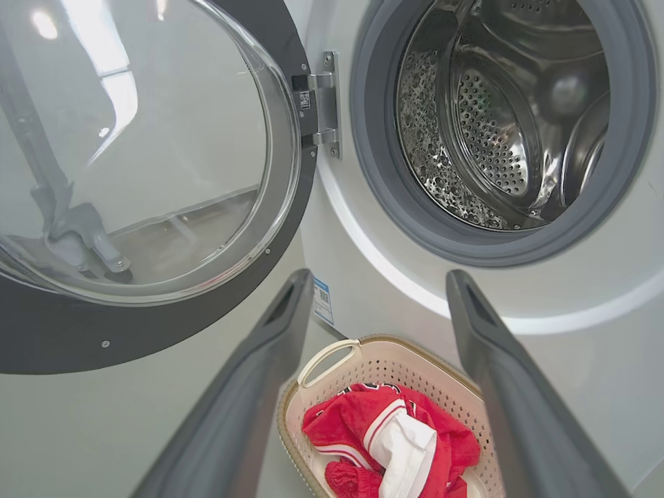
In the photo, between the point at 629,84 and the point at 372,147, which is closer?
the point at 629,84

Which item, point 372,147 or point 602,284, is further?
point 372,147

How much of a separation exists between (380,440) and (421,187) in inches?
13.73

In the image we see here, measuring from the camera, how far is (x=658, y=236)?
0.801 feet

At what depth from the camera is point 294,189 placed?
0.482 metres

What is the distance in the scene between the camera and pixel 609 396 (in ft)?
0.997

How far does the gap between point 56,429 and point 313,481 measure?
0.492 m

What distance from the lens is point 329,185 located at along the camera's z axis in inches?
20.95

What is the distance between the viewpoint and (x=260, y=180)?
17.94 inches

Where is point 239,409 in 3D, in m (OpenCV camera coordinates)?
(-0.019, 0.034, 0.071)

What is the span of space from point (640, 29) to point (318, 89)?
334 mm

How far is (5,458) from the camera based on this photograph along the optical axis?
53.4 centimetres

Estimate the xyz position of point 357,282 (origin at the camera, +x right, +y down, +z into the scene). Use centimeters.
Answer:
(4.2, 5.6, 56.0)

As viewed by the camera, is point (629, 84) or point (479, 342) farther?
point (629, 84)

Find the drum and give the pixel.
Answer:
(499,124)

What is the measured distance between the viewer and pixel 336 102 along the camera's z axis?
0.461m

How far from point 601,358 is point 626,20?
28.7 cm

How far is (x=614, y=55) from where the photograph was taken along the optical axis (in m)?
0.233
